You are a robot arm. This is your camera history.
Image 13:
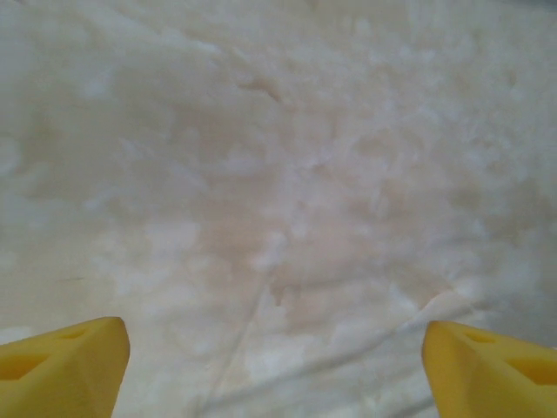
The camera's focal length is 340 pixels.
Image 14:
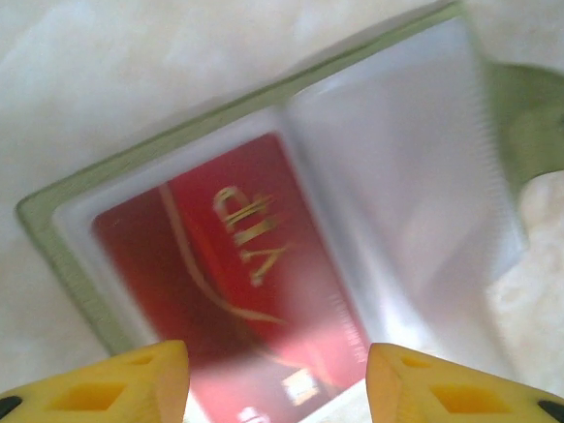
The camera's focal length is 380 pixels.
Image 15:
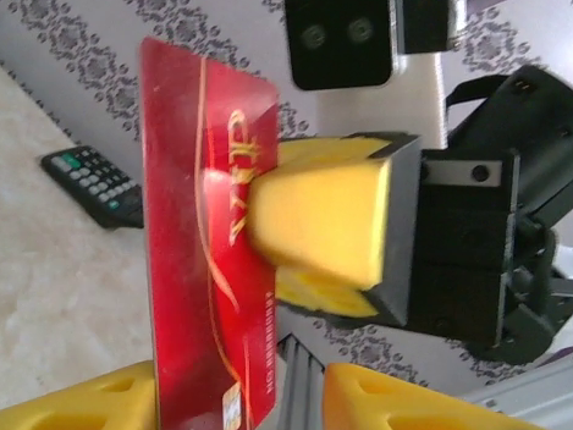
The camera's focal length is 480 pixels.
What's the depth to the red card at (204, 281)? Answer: 0.094 metres.
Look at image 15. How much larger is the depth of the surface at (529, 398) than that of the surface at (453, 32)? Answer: 0.231 metres.
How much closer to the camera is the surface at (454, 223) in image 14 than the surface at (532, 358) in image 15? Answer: 0.126 metres.
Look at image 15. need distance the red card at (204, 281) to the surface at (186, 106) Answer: 0.034 metres.
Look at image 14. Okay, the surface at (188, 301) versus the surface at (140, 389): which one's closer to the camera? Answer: The surface at (140, 389).
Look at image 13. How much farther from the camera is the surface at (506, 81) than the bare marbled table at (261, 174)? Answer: 0.080 metres.
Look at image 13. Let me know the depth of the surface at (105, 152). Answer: 0.186 metres.
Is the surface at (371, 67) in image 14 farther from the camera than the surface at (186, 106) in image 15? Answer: Yes.
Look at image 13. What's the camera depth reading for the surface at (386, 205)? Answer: 0.229 metres.
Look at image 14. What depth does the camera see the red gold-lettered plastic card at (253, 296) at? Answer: 0.119 metres.
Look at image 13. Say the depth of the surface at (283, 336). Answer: 0.191 metres.
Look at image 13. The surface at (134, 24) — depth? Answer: 0.207 metres.
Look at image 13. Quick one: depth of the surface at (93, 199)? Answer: 0.179 metres.
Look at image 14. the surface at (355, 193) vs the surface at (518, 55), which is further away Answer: The surface at (518, 55).
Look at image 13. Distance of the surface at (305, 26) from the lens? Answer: 0.242 metres.
